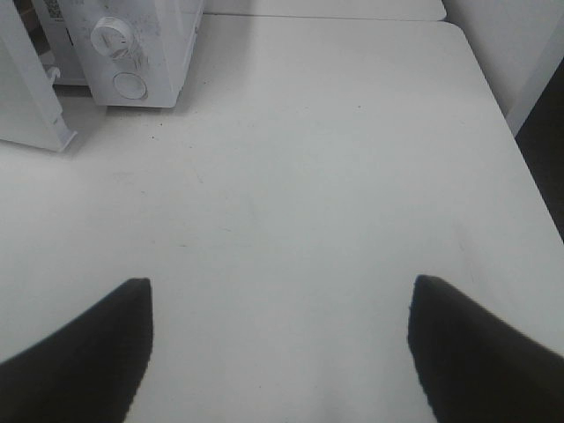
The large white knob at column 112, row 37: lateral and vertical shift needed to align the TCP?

0.16 m left, then 0.06 m up.

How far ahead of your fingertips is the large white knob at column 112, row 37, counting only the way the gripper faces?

0.36 m.

